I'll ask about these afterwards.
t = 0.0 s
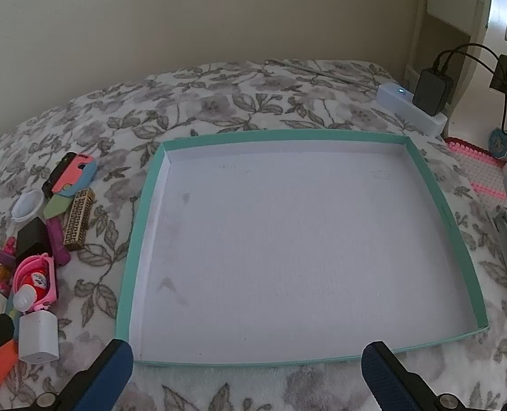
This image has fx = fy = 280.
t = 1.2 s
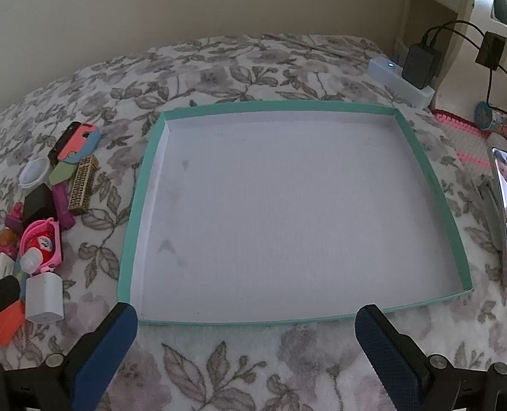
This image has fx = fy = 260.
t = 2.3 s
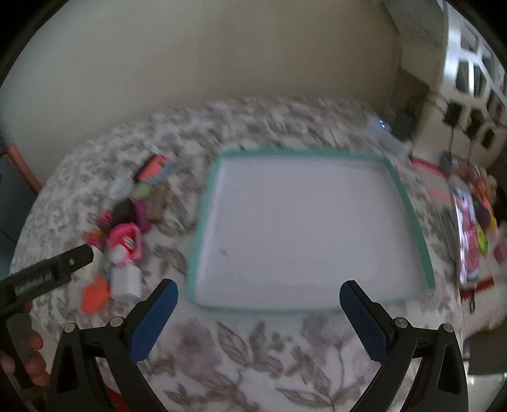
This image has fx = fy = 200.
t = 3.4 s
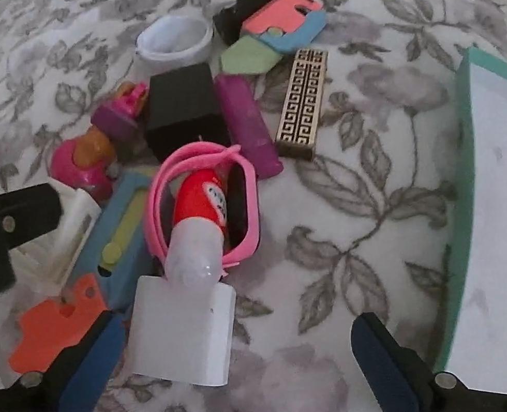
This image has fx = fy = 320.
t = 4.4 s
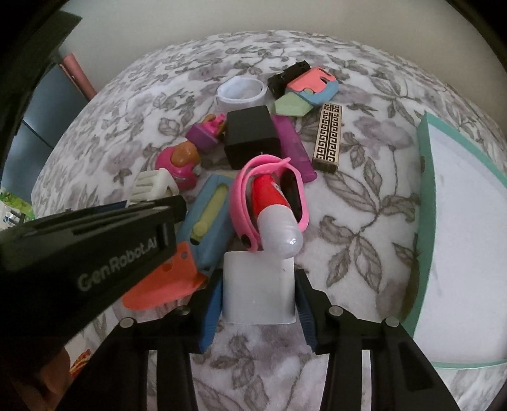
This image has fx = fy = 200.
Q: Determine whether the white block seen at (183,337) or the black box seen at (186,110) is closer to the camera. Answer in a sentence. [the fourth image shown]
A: The white block is nearer.
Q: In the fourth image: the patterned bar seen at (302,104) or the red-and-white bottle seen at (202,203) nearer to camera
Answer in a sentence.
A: I'd say the red-and-white bottle.
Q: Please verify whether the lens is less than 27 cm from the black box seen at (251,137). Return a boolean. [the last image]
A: true
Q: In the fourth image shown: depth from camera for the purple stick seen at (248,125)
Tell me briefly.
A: Approximately 17.4 cm.
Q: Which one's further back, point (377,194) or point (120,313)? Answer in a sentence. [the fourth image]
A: Point (377,194) is the more distant one.
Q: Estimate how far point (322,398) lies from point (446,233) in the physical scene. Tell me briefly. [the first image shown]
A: Looks like 19.7 cm.
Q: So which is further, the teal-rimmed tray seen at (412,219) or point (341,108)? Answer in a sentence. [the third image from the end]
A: Point (341,108) is deeper.
